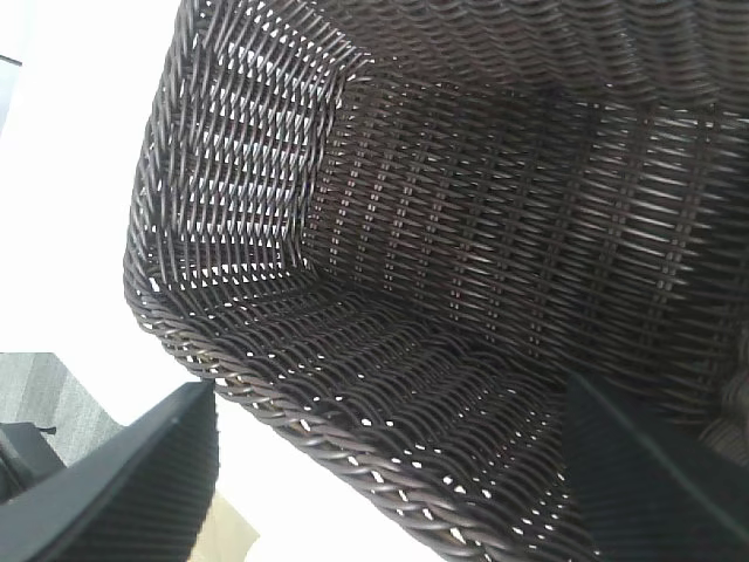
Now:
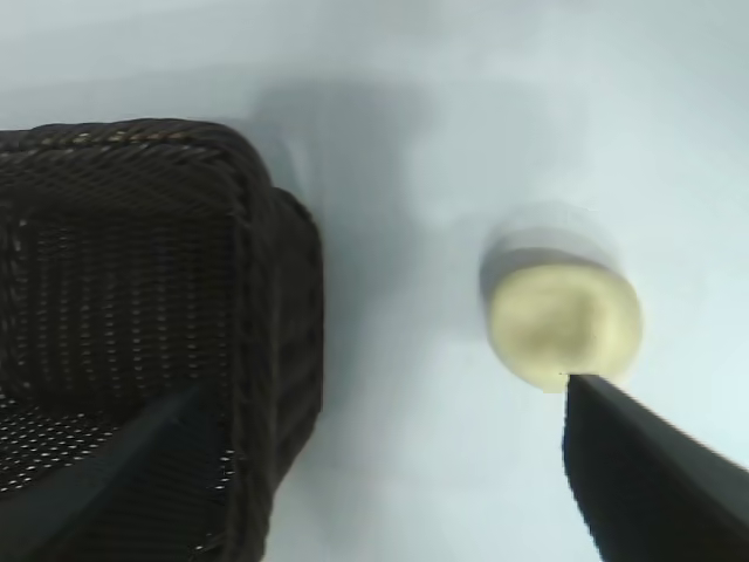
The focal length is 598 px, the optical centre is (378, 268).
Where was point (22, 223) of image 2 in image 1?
[353, 77]
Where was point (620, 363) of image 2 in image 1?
out of view
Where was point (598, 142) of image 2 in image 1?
out of view
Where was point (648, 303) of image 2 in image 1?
out of view
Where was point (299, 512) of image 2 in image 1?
out of view
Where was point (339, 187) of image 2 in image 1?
out of view
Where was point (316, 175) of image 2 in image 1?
out of view
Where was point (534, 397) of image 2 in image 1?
out of view
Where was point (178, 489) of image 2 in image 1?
on the gripper
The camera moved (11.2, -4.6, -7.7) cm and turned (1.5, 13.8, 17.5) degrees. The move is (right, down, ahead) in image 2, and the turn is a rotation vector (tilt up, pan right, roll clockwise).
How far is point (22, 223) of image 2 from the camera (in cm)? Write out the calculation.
Match in image 1: (353, 77)
Lens distortion: small
Without the rotation = (353, 77) rotated by (-1.5, -13.8, -17.5) degrees = (150, 124)
Disparity in x = 150 - 22 = 128 px
Pixels from centre = 150 - 378 = -228 px
Depth = (focal length × move right - pixels from centre × move ahead) / disparity = (598 × 11.2 - (-228) × (-7.7)) / 128 = (6697.6 - 1755.6) / 128 = 4942 / 128 = 38.6 cm
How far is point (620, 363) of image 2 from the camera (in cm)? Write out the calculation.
Match in image 1: out of view, so can't triangulate
Depth ≈ 27.7 cm
